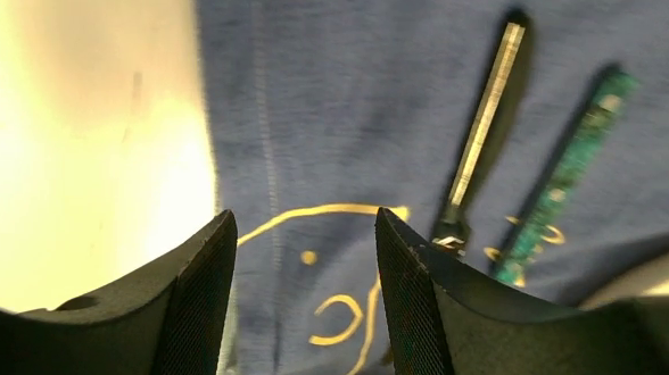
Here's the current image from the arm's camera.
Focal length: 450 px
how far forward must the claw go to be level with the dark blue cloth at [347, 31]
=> about 5 cm
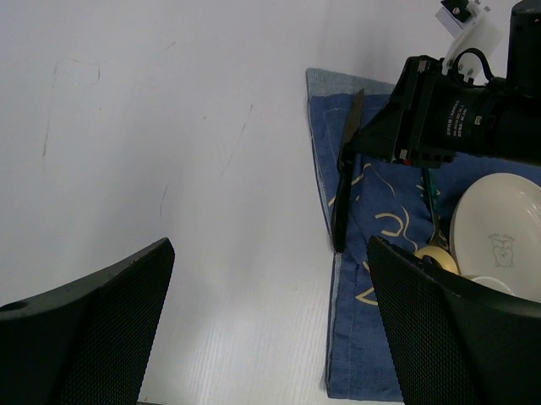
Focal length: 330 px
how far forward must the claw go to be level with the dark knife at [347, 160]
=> about 20 cm
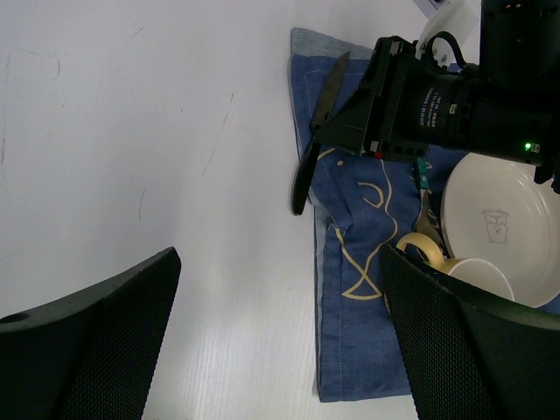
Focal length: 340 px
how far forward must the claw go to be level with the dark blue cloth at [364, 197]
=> about 15 cm
